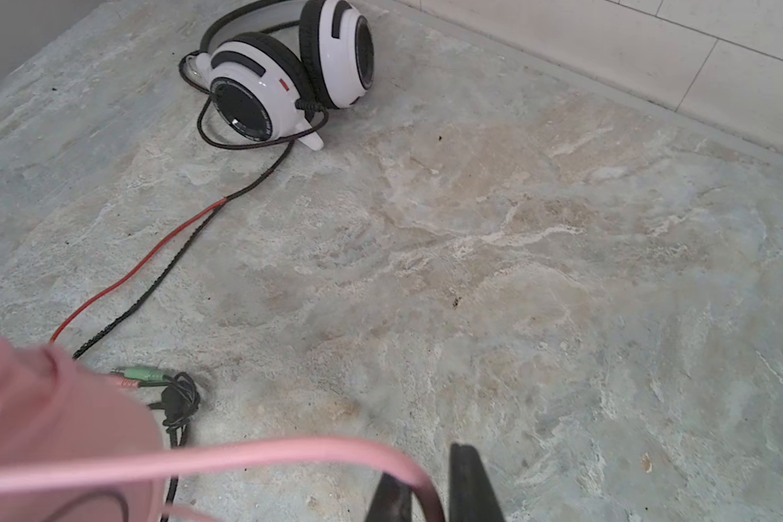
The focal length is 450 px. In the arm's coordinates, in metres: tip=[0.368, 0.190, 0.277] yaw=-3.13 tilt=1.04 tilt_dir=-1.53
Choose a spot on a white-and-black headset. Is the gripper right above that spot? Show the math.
White-and-black headset: pixel (292, 66)
Spot straight below the gripper: (440, 511)
Gap right in the picture ≈ -0.128 m
Gap up in the picture ≈ 0.319 m
Picture right, in the arm's axes = (cos(yaw), sin(yaw)) = (cos(-3.13), sin(-3.13)) = (-1.000, -0.012)
Picture up, in the arm's axes = (-sin(yaw), cos(yaw)) = (0.012, -1.000)
Move = gap right * picture right + gap up * picture up = -0.128 * (-1.000, -0.012) + 0.319 * (0.012, -1.000) = (0.132, -0.317) m
New position = tip + move = (0.368, 0.190) + (0.132, -0.317) = (0.500, -0.127) m
Distance to move = sqrt(0.132^2 + (-0.317)^2) = 0.343 m
Lined up (within 0.02 m)? 0.343 >= 0.02, so no
